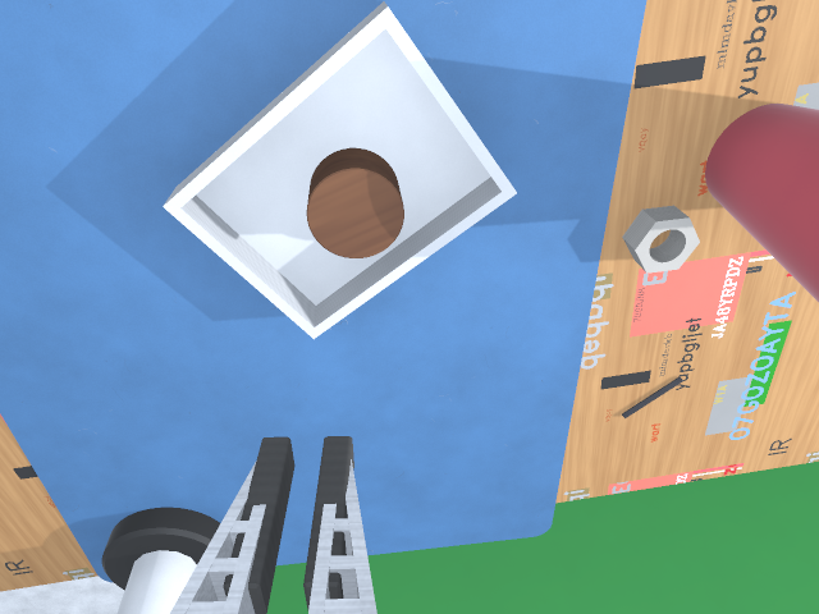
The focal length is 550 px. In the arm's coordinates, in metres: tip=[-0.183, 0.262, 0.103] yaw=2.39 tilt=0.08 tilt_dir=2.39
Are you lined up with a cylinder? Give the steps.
Cylinder: at (355, 204)
Where the gripper would land: (326, 182)
Offset right in the picture ≈ 0.012 m
Offset up in the picture ≈ -0.010 m
Picture right, in the arm's axes = (cos(yaw), sin(yaw)) = (cos(2.39), sin(2.39)) = (-0.731, 0.683)
Picture up, in the arm's axes = (-sin(yaw), cos(yaw)) = (-0.683, -0.731)
Move = offset right * picture right + offset up * picture up = 0.012 * (-0.731, 0.683) + (-0.010) * (-0.683, -0.731) = (-0.002, 0.016) m
Target = tip + move = (-0.183, 0.262) + (-0.002, 0.016) = (-0.185, 0.278) m
Distance to move = sqrt((-0.002)^2 + 0.016^2) = 0.016 m
Lined up (within 0.02 m)? 0.016 < 0.02, so yes
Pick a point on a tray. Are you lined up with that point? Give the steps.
Tray: at (326, 123)
Where the gripper would land: (326, 182)
Offset right in the picture ≈ 0.001 m
Offset up in the picture ≈ 0.018 m
Picture right, in the arm's axes = (cos(yaw), sin(yaw)) = (cos(2.39), sin(2.39)) = (-0.731, 0.683)
Picture up, in the arm's axes = (-sin(yaw), cos(yaw)) = (-0.683, -0.731)
Move = offset right * picture right + offset up * picture up = 0.001 * (-0.731, 0.683) + 0.018 * (-0.683, -0.731) = (-0.013, -0.012) m
Target = tip + move = (-0.183, 0.262) + (-0.013, -0.012) = (-0.196, 0.250) m
Distance to move = sqrt((-0.013)^2 + (-0.012)^2) = 0.018 m
Lined up (within 0.02 m)? 0.018 < 0.02, so yes
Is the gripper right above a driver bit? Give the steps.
Driver bit: at (652, 397)
Where the gripper would land: (326, 182)
Offset right in the picture ≈ 0.215 m
Offset up in the picture ≈ -0.176 m
Picture right, in the arm's axes = (cos(yaw), sin(yaw)) = (cos(2.39), sin(2.39)) = (-0.731, 0.683)
Picture up, in the arm's axes = (-sin(yaw), cos(yaw)) = (-0.683, -0.731)
Move = offset right * picture right + offset up * picture up = 0.215 * (-0.731, 0.683) + (-0.176) * (-0.683, -0.731) = (-0.037, 0.276) m
Target = tip + move = (-0.183, 0.262) + (-0.037, 0.276) = (-0.220, 0.538) m
Distance to move = sqrt((-0.037)^2 + 0.276^2) = 0.278 m
Lined up (within 0.02 m)? 0.278 >= 0.02, so no
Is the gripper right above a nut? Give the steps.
Nut: at (669, 247)
Where the gripper would land: (326, 182)
Offset right in the picture ≈ 0.191 m
Offset up in the picture ≈ -0.055 m
Picture right, in the arm's axes = (cos(yaw), sin(yaw)) = (cos(2.39), sin(2.39)) = (-0.731, 0.683)
Picture up, in the arm's axes = (-sin(yaw), cos(yaw)) = (-0.683, -0.731)
Move = offset right * picture right + offset up * picture up = 0.191 * (-0.731, 0.683) + (-0.055) * (-0.683, -0.731) = (-0.102, 0.171) m
Target = tip + move = (-0.183, 0.262) + (-0.102, 0.171) = (-0.285, 0.433) m
Distance to move = sqrt((-0.102)^2 + 0.171^2) = 0.199 m
Lined up (within 0.02 m)? 0.199 >= 0.02, so no
